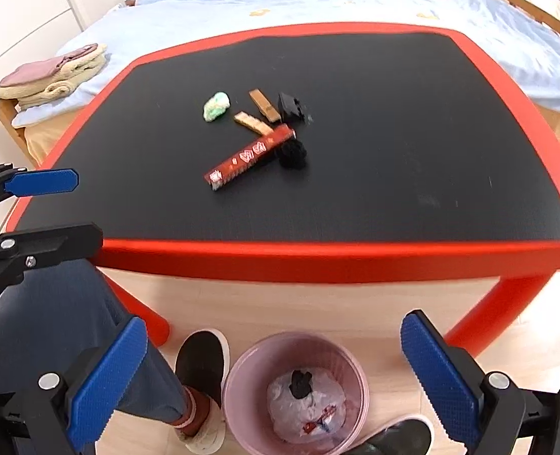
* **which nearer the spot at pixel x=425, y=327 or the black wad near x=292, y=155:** the spot at pixel x=425, y=327
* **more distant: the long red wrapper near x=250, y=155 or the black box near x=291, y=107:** the black box
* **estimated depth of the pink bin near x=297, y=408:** 536 millimeters
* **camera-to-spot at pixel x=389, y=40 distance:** 431 millimeters
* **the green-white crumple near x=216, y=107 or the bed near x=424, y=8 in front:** the green-white crumple
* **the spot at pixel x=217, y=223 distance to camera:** 254 millimeters
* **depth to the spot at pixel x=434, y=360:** 81 millimeters
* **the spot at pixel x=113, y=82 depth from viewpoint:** 536 millimeters
